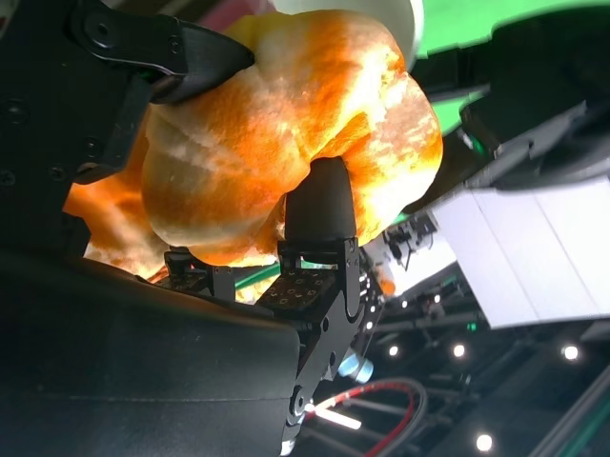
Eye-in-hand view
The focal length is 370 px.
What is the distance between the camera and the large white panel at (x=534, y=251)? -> 7.6 feet, roughly.
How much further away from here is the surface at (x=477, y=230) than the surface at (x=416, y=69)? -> Roughly 7.6 feet.
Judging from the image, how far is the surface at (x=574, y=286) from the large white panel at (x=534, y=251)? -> About 0.9 feet, straight-line.
